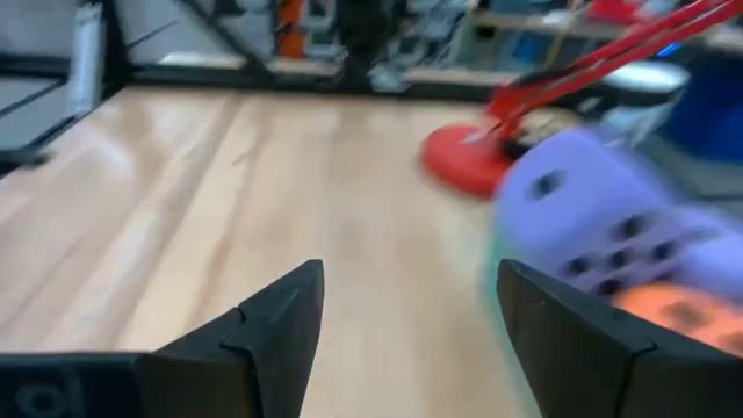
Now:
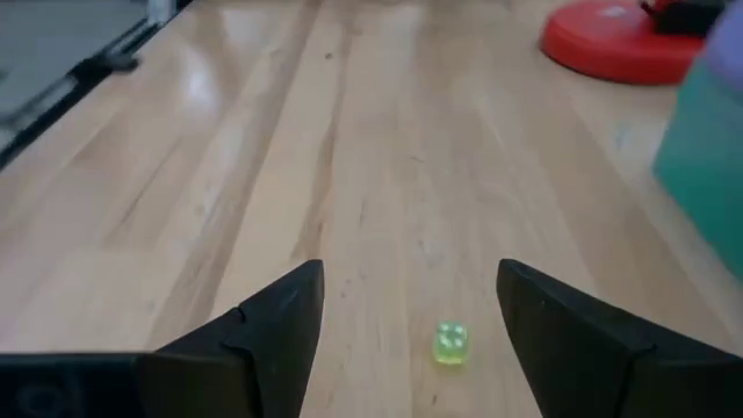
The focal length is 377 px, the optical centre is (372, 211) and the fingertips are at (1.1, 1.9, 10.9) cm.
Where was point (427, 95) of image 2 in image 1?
[319, 204]
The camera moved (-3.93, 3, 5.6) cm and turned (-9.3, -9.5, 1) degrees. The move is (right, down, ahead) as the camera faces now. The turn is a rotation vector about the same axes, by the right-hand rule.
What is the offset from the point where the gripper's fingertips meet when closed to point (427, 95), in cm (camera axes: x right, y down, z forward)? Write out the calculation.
Same point in image 1: (319, 204)
Lens distortion: small
Corrected for the turn = (319, 204) rotated by (9.3, 9.5, -1) degrees = (381, 143)
Disparity in y = 143 - 95 = 48 px
Pixels from centre = 143 - 211 = -68 px
Depth = (focal length × move down - pixels from centre × move ahead) / disparity = (377 × 3 - (-68) × 5.6) / 48 = (1131 - (-380.8)) / 48 = 1511.8 / 48 = 31.5 cm
Right of the camera = (x - centre x) × depth / focal length = (427 - 372) × 31.5 / 377 = 4.6 cm
Down from the camera = (y - centre y) × depth / focal length = (95 - 211) × 31.5 / 377 = -9.7 cm
Offset = (right, down, depth) - fingertips = (4.6, -9.7, 31.5) - (1.1, 1.9, 10.9) = (3.5, -11.6, 20.6) cm
If I closed now, would that point be between the fingertips? no
